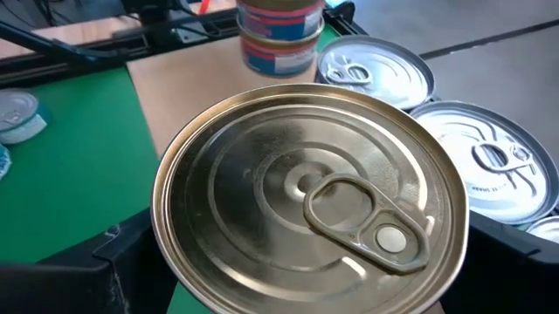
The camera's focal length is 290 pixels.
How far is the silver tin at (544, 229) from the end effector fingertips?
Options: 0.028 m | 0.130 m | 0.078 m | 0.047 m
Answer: 0.130 m
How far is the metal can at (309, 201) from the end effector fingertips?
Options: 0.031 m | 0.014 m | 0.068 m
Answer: 0.031 m
